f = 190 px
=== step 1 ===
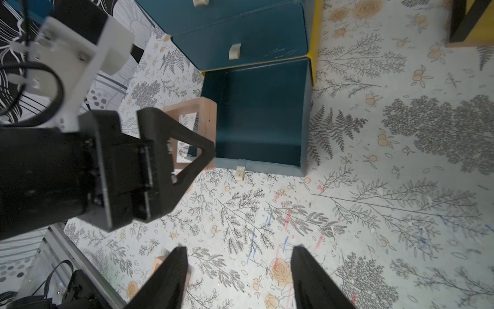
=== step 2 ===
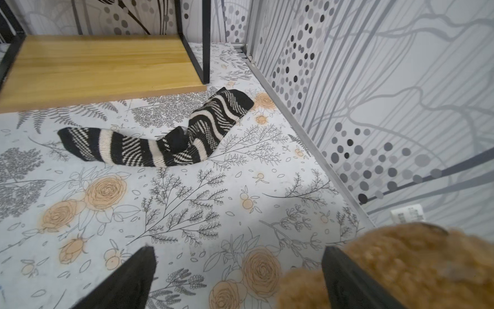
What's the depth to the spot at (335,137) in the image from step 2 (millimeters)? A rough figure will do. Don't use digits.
Three hundred fifty-five millimetres
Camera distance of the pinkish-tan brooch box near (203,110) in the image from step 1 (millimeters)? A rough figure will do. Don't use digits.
One hundred ninety-three millimetres
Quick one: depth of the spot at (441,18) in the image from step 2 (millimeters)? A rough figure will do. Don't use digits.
Two hundred eleven millimetres
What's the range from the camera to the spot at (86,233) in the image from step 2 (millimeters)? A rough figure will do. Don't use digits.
One hundred seventy-four millimetres
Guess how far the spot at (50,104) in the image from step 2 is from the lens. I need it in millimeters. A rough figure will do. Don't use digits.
Two hundred forty-eight millimetres
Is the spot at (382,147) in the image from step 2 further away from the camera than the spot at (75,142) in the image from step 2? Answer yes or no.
Yes
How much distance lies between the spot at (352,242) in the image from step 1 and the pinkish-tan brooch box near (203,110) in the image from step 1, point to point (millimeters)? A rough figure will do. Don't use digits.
Two hundred thirty-five millimetres
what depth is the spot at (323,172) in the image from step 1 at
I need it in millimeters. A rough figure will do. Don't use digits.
Two hundred seventy-eight millimetres
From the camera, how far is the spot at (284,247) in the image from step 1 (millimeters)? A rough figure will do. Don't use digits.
Two hundred seventy-one millimetres
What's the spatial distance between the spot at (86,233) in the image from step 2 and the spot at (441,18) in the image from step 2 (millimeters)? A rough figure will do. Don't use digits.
Four hundred twenty-four millimetres
